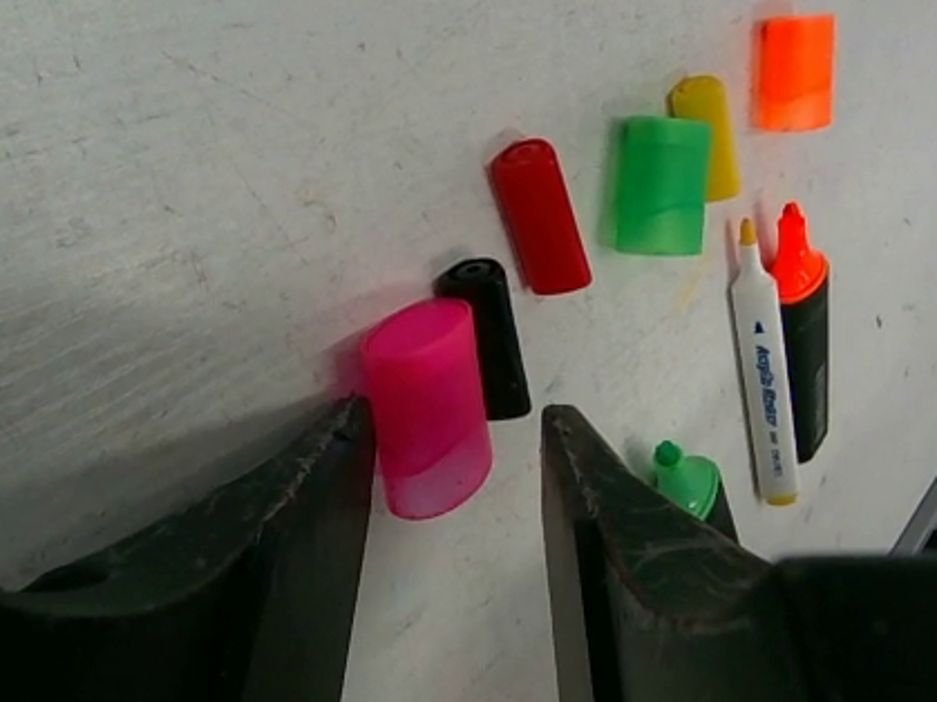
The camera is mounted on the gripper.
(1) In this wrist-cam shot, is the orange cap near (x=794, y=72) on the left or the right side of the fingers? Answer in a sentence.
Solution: For the orange cap near (x=794, y=72), it's right.
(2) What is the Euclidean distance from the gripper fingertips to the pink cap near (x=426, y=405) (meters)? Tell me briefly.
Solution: Estimated at 0.007 metres.
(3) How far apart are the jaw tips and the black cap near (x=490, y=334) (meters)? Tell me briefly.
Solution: 0.021 metres, roughly.
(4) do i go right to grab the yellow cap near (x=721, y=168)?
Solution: yes
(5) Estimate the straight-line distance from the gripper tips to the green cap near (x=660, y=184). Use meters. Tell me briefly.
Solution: Around 0.078 metres, I'd say.
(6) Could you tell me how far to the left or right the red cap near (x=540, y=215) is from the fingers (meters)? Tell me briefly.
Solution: 0.016 metres to the right, approximately.
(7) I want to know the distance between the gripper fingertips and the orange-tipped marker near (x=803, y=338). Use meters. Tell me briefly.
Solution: 0.159 metres in a straight line.
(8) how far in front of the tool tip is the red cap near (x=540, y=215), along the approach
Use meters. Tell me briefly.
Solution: 0.042 metres or so.
